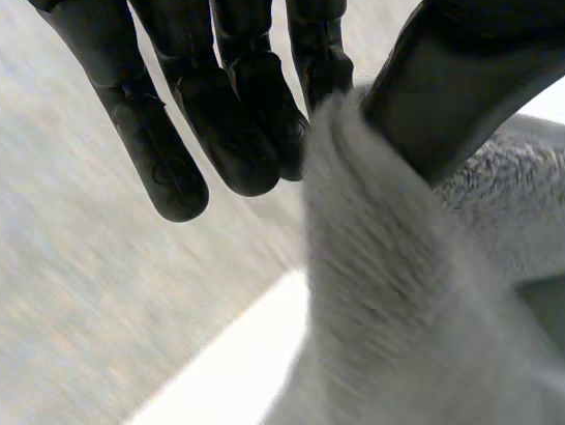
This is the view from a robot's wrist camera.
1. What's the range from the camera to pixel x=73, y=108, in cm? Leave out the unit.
57.9
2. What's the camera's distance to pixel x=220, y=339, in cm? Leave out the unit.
63.0
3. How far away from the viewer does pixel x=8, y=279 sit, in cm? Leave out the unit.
54.4
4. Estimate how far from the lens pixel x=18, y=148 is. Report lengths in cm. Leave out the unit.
55.4
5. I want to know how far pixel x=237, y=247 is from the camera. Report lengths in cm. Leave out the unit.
65.0
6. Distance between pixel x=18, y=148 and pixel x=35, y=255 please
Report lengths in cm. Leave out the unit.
14.4
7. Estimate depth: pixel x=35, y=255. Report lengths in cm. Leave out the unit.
55.5
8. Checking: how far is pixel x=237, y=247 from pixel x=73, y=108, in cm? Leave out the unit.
30.7
